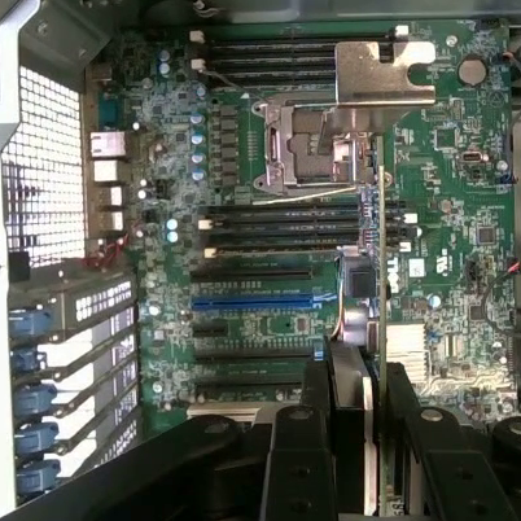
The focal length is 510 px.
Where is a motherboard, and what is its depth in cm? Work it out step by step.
Position in the image: (253, 214)
Endpoints: (129, 231), (512, 216)
Span in the image = √((512 − 129)² + (231 − 216)²) = 383 px
Physical span ≈ 28.4 cm
Depth = focal length × physical span ÷ span in the image = 510 × 28.4 ÷ 383 = 37.8 cm
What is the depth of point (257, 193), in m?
0.380
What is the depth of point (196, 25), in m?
0.375
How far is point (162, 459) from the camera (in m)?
0.096
